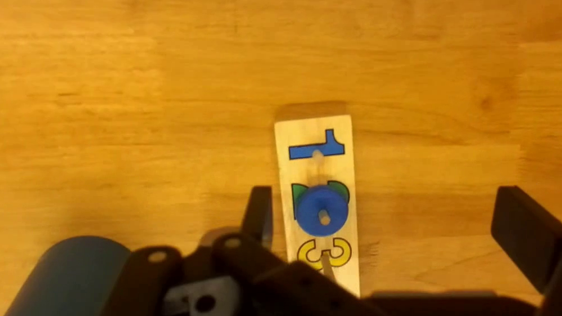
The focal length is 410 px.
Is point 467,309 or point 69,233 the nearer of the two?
point 467,309

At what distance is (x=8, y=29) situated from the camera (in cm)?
26.5

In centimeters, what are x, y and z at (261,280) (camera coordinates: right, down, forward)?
(-0.4, 2.7, 9.2)

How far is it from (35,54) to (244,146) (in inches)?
5.56

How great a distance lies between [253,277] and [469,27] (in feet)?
0.845

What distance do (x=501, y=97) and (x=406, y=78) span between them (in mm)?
76

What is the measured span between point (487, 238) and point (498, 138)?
0.274ft

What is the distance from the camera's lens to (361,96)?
0.945ft

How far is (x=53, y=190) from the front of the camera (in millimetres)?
295

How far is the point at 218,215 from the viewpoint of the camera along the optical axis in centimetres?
30.7

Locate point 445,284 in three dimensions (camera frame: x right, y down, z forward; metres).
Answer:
(0.136, 0.104, 0.333)

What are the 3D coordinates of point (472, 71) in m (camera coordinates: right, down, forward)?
(0.137, -0.062, 0.288)

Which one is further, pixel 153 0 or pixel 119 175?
pixel 119 175

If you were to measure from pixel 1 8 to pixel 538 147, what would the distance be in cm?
37.8

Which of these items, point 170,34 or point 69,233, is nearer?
point 170,34

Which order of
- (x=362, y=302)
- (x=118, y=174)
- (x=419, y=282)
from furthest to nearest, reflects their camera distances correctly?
(x=419, y=282)
(x=118, y=174)
(x=362, y=302)

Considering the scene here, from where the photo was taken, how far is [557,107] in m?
0.299

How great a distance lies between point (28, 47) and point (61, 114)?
44mm

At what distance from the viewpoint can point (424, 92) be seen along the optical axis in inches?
11.41

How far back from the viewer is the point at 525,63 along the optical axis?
288 millimetres

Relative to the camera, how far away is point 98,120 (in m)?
0.283

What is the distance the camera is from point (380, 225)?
0.316 m

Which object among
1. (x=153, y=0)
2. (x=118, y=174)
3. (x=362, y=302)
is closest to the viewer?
(x=362, y=302)
